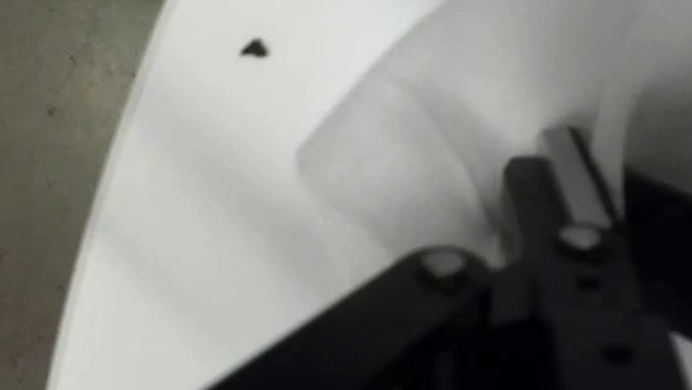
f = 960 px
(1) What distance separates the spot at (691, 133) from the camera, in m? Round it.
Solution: About 0.16 m
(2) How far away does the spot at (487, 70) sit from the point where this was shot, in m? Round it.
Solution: About 0.17 m
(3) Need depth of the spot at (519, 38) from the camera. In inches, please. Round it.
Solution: About 7 in
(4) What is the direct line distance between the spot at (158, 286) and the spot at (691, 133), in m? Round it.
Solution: About 0.11 m
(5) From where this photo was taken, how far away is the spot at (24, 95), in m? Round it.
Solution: About 1.00 m
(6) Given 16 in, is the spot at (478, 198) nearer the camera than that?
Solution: Yes
